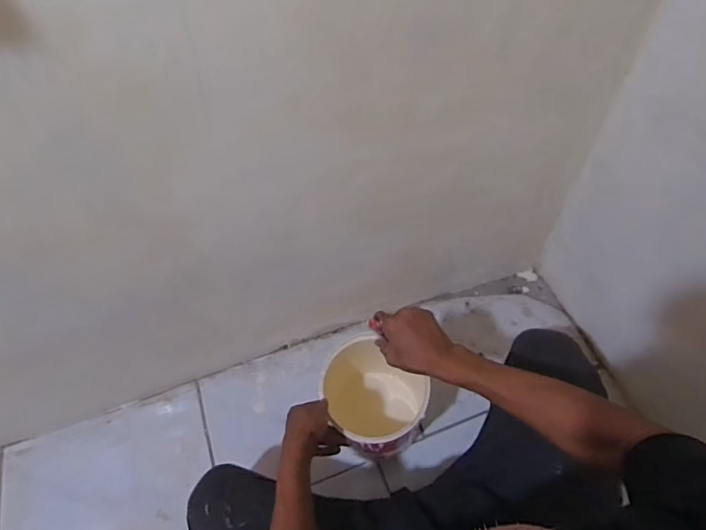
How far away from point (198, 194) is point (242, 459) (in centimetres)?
52.5

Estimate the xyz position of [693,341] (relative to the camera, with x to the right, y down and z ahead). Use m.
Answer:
(0.522, 0.117, 0.719)

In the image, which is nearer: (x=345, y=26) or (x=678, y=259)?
(x=345, y=26)

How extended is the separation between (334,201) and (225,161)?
175mm

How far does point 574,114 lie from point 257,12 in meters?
0.48

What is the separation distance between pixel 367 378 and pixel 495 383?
37.9cm

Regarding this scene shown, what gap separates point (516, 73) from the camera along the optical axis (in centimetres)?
59.7

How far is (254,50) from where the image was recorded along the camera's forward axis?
0.48 meters

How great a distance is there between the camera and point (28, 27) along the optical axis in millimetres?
399

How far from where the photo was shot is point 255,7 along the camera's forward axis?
17.88 inches

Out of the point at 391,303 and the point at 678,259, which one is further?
the point at 391,303

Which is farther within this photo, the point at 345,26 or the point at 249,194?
the point at 249,194

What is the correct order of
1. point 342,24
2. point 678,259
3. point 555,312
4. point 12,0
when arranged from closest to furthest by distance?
point 12,0 → point 342,24 → point 678,259 → point 555,312

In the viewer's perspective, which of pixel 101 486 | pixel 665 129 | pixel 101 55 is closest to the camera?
pixel 101 55

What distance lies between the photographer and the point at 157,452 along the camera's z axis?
868 mm

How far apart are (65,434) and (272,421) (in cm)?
38.9

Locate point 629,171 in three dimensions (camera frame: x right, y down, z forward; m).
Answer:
(0.418, -0.141, 0.710)

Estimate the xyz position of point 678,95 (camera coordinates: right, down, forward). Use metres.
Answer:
(0.410, -0.214, 0.592)

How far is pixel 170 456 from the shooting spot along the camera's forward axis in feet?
2.85

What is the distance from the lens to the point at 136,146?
52.4 centimetres

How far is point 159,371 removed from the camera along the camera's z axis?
0.90 m

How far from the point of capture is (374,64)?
1.741 ft

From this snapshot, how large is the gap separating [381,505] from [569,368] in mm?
342
